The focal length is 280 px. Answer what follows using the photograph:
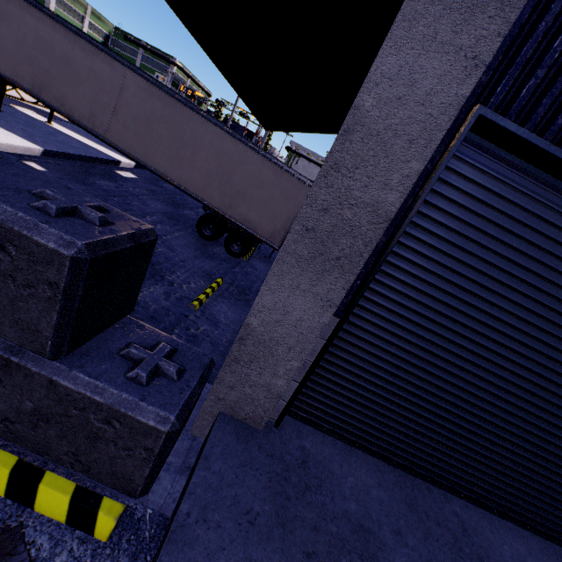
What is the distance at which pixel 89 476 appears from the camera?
236 centimetres

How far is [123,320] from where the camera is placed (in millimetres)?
2822

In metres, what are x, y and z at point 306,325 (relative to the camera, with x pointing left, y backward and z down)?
(-0.24, -2.62, 0.41)

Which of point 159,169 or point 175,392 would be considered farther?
point 159,169

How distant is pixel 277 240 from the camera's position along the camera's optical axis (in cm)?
1084

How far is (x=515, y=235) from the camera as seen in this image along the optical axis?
2.54m

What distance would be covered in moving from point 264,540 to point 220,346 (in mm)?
4169

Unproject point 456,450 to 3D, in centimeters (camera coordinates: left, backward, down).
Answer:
(-207, -332, 200)

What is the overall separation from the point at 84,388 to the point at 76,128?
18.0 metres

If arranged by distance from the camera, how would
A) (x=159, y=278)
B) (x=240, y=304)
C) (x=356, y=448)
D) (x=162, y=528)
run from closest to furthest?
1. (x=162, y=528)
2. (x=356, y=448)
3. (x=159, y=278)
4. (x=240, y=304)

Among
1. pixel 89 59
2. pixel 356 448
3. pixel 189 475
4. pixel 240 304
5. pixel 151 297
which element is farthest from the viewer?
pixel 89 59

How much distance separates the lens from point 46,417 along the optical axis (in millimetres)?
2203

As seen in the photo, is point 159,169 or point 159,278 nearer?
point 159,278

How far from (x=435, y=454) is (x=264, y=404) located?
2.21 m

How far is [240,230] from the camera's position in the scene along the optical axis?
1103 cm

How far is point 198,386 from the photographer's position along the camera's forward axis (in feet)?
8.47

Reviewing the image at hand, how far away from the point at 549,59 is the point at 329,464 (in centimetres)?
398

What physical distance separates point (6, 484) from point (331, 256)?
9.66 ft

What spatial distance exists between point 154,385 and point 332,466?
6.91 feet

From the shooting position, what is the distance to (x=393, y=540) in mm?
2643

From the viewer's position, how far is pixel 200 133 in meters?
9.98

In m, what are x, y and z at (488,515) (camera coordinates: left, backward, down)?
(-2.57, -3.48, 2.91)

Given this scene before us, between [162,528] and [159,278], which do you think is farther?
[159,278]
